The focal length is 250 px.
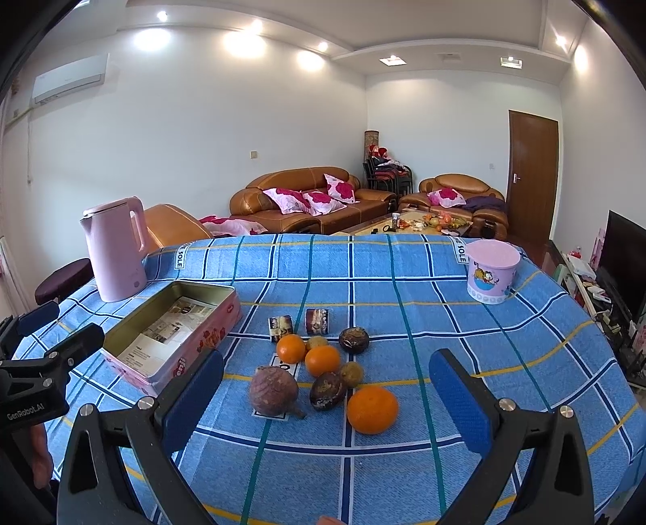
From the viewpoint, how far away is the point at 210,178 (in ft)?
7.393

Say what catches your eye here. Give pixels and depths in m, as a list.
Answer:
- woven checked cloth (404, 282): 0.443 m
- dark fruits (274, 391): 0.199 m
- oranges (372, 409): 0.191 m
- kettle (114, 250): 0.388 m

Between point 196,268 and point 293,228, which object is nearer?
point 196,268

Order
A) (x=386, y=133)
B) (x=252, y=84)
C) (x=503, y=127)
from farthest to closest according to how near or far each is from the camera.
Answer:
(x=386, y=133) > (x=503, y=127) > (x=252, y=84)

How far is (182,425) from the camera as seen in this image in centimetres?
6.4

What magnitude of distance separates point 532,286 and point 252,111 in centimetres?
305.5

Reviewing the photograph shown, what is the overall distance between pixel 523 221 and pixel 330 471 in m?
4.368

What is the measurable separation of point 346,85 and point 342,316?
4486 mm

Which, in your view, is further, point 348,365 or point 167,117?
point 167,117

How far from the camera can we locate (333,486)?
0.148m

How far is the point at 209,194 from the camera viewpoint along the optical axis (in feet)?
7.547

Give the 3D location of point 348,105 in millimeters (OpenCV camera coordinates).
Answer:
(394, -2959, 3492)

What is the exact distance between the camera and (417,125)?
3.466m

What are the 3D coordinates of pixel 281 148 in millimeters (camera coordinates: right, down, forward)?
(-562, -1657, 2823)

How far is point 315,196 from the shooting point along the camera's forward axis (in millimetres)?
2654

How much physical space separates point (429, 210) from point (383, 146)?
1952mm

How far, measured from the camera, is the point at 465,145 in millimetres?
3119

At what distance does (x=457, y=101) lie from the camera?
2876 mm
